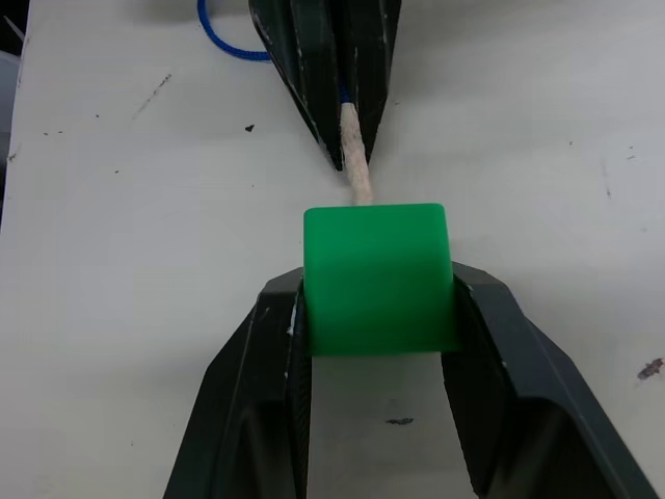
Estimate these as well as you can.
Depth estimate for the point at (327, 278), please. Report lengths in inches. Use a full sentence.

The point at (327, 278) has a depth from the camera of 3.0in.

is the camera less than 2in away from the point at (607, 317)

no

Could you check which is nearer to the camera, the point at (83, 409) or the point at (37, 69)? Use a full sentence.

Checking the point at (83, 409) against the point at (37, 69), the one with less depth is the point at (83, 409).

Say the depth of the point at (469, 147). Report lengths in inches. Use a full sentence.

The distance between the camera and the point at (469, 147) comes out to 4.3in.

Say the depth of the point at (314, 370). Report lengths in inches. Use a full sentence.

In this image, the depth of the point at (314, 370) is roughly 3.5in.

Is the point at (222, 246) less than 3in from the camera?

no

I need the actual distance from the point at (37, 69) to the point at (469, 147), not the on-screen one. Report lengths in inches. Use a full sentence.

The actual distance between the point at (37, 69) and the point at (469, 147) is close to 5.3in.

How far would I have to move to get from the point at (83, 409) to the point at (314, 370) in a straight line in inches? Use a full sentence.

distance from the point at (83, 409) to the point at (314, 370) is roughly 2.2in

